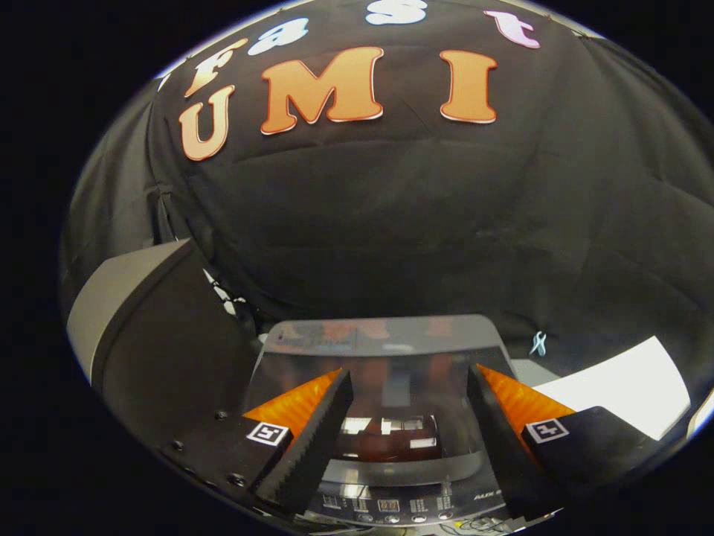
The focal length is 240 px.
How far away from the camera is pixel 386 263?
87.7cm

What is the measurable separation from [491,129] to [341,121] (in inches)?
17.81

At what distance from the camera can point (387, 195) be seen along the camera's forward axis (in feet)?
2.360

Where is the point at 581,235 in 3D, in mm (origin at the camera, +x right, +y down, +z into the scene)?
(825, -153, 591)

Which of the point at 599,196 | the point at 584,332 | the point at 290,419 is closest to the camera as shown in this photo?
the point at 290,419

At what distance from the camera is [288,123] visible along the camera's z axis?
1.944 feet

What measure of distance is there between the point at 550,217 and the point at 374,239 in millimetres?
648

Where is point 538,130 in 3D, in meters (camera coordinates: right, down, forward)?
(0.540, -0.529, 0.471)

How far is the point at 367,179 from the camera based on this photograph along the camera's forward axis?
69.6 cm

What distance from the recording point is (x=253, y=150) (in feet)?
2.167

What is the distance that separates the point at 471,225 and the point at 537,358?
1.005 metres

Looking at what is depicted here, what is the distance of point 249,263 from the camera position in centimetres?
102.1

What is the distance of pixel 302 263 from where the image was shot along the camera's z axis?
3.111ft

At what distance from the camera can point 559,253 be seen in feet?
2.190

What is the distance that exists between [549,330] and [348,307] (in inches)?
39.65

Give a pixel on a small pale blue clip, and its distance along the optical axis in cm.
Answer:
[538, 342], 93.2 cm

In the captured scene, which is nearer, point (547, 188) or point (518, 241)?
point (547, 188)
